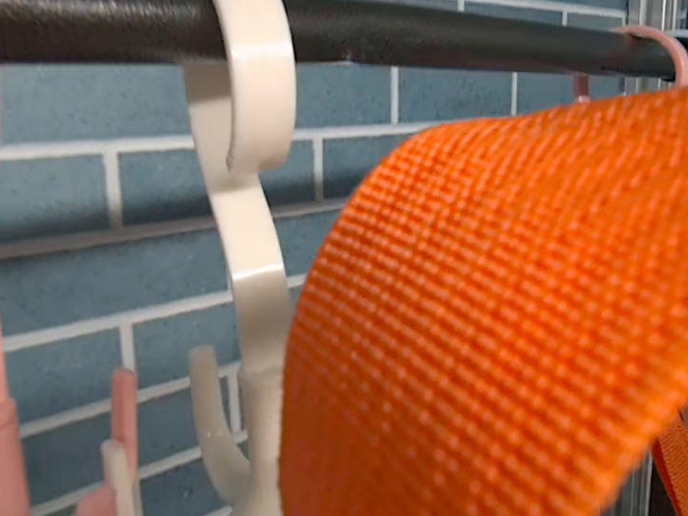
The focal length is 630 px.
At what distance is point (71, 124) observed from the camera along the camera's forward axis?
0.954ft

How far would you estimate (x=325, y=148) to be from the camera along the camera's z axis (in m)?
0.383

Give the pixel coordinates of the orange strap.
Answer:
[573,253]

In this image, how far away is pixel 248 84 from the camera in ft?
0.386

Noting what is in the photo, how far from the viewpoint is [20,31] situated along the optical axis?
4.00 inches

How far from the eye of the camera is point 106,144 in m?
0.303

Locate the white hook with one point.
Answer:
(245,175)

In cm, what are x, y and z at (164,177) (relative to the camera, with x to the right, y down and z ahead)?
(-9.3, -3.9, 32.4)

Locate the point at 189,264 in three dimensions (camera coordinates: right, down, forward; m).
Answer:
(-0.084, 0.003, 0.340)

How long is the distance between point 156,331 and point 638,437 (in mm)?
312

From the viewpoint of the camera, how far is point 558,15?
0.510 metres

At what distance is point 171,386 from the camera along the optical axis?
34.3cm

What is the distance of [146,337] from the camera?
0.331 m
